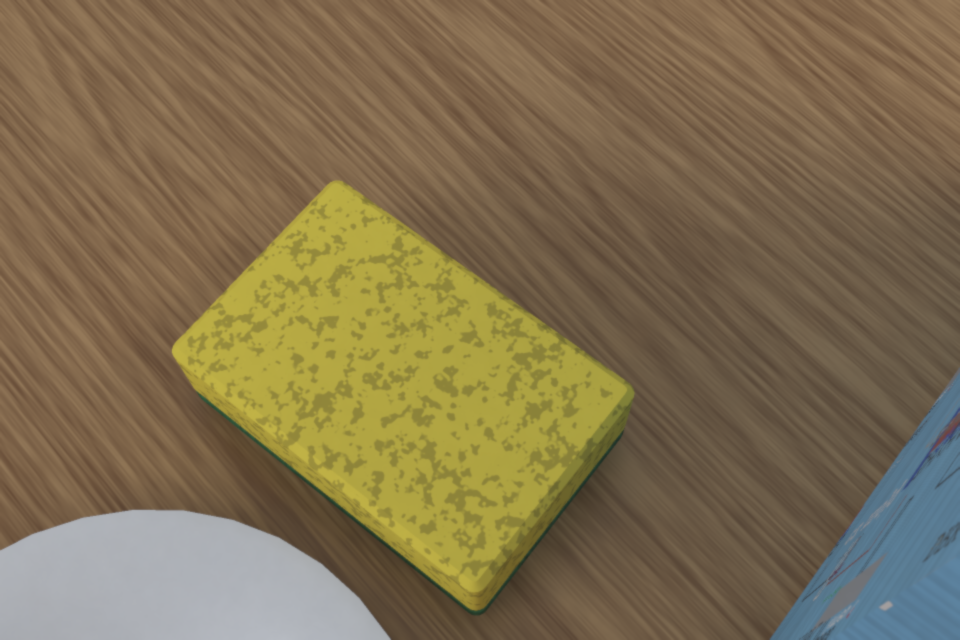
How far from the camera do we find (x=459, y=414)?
0.29 meters

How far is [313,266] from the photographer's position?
307 mm

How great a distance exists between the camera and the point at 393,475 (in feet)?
0.93

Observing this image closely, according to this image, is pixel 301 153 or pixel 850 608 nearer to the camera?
pixel 850 608

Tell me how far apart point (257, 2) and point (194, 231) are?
0.271ft

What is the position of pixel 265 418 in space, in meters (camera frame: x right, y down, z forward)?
(-0.052, 0.024, 0.291)

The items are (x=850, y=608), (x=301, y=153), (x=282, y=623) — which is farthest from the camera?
(x=301, y=153)

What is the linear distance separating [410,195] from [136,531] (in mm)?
122

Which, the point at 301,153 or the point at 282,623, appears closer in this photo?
the point at 282,623

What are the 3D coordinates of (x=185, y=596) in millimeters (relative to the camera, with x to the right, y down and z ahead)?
(-72, 67, 295)

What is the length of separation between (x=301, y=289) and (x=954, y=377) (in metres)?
0.17

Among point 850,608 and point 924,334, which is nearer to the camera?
point 850,608

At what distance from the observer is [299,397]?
29.3 centimetres

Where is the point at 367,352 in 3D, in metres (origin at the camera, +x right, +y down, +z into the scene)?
(-0.028, 0.008, 0.297)

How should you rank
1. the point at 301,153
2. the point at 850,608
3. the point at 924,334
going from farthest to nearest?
the point at 301,153 > the point at 924,334 > the point at 850,608

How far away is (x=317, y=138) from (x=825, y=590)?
0.20 metres

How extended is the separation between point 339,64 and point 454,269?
9.9 cm

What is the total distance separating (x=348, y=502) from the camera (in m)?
0.29

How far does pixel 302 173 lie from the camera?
0.35 meters

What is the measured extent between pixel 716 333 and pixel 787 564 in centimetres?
6.5

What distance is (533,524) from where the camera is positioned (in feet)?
0.92

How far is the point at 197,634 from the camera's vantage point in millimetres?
295

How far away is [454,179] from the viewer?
354 mm
